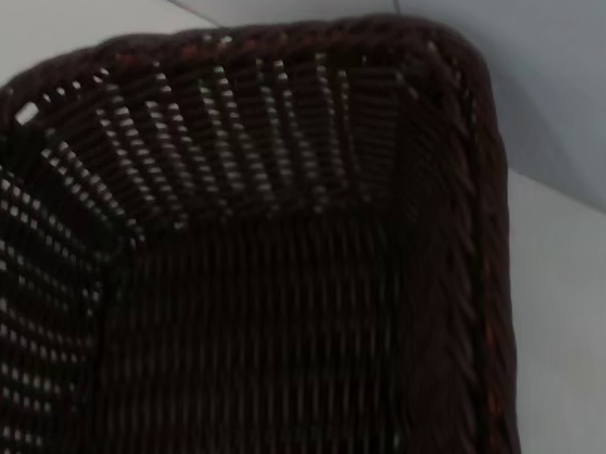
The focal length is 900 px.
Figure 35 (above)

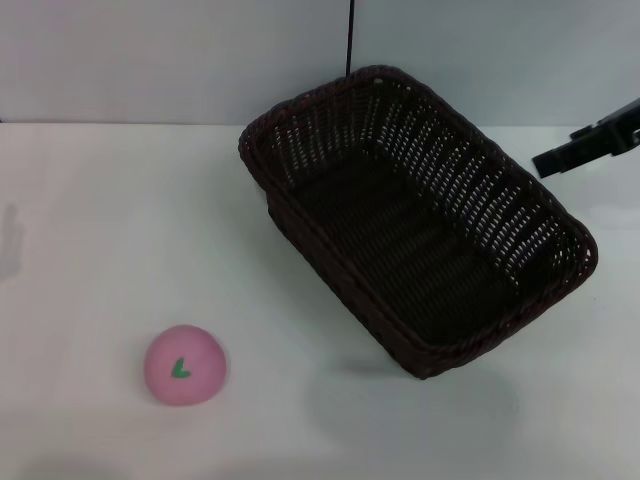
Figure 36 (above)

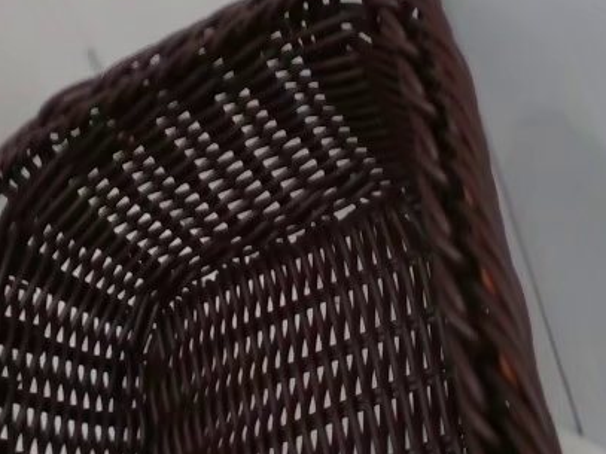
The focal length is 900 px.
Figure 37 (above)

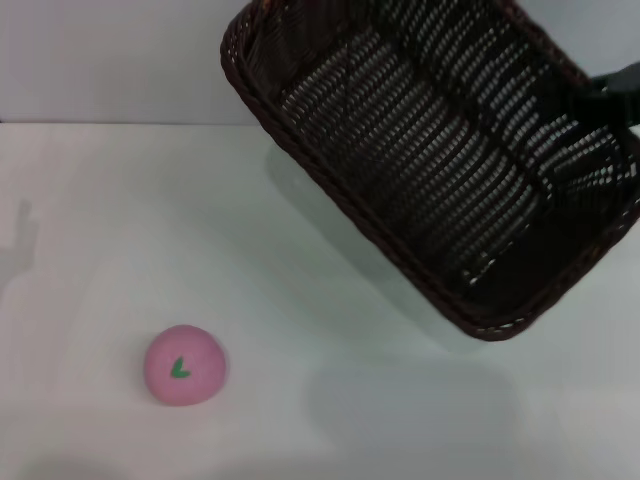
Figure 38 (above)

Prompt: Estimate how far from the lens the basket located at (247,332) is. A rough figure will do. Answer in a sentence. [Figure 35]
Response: The basket located at (247,332) lies at roughly 38 cm from the camera.

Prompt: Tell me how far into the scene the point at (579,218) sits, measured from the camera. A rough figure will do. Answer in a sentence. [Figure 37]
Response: Seen from the camera, the point at (579,218) lies at a depth of 34 cm.

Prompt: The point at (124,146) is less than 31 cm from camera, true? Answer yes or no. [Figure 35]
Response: No

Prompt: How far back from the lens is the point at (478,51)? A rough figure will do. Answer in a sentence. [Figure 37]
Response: Relative to the camera, the point at (478,51) sits at a depth of 34 cm.

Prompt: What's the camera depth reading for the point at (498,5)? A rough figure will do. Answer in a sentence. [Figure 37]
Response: The estimated depth of the point at (498,5) from the camera is 32 cm.

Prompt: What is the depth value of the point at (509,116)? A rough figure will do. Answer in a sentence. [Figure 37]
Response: Looking through the camera, the point at (509,116) is about 35 cm away.

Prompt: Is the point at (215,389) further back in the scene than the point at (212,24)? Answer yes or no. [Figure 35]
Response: No

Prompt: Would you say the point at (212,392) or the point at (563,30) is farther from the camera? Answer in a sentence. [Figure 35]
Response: In terms of distance to the camera, between the point at (212,392) and the point at (563,30) the larger belongs to the point at (212,392).

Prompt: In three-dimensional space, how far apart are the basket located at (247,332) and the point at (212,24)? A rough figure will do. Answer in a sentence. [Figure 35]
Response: The real-world distance between the basket located at (247,332) and the point at (212,24) is approximately 20 cm.

